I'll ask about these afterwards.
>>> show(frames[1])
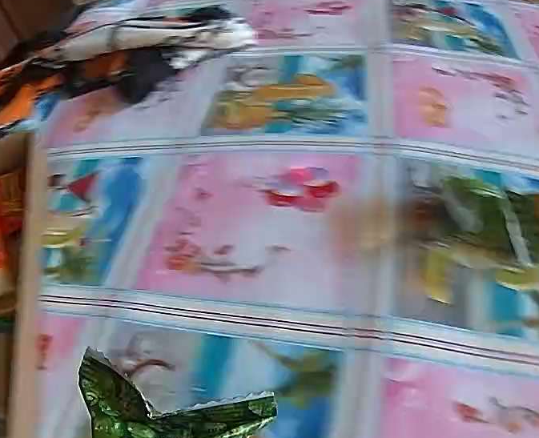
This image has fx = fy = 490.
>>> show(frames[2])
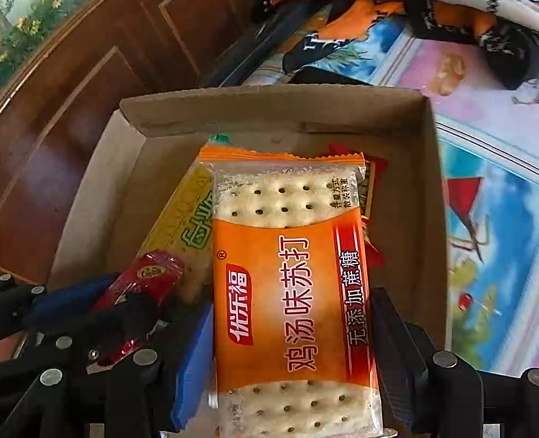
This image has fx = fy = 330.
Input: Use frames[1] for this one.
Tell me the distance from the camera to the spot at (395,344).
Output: 0.238 m
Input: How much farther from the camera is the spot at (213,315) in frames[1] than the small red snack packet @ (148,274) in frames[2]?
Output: 0.116 m
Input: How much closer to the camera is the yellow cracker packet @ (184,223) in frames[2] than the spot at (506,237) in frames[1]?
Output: 0.085 m
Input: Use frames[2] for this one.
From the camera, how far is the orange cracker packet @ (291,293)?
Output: 0.110 m
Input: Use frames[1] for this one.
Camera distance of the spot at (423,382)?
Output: 0.223 m
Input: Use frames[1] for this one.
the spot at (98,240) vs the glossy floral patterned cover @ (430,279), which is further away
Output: The spot at (98,240)
